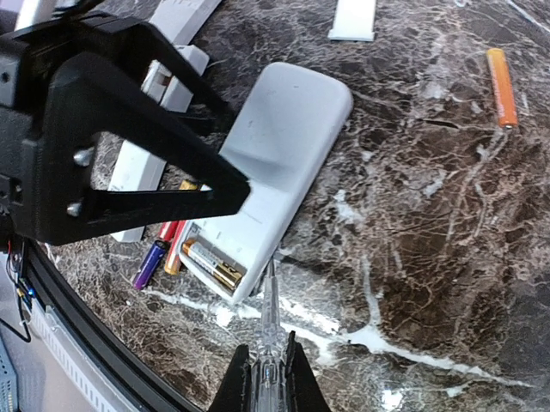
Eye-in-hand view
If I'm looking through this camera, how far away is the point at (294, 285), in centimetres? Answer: roughly 15.5 centimetres
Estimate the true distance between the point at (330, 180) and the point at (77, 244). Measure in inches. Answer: roughly 10.0 inches
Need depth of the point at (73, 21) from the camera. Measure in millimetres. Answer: roughly 84 millimetres
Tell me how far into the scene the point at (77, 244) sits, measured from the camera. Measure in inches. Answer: roughly 10.0 inches
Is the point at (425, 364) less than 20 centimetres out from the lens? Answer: yes
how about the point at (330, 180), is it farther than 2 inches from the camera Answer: yes
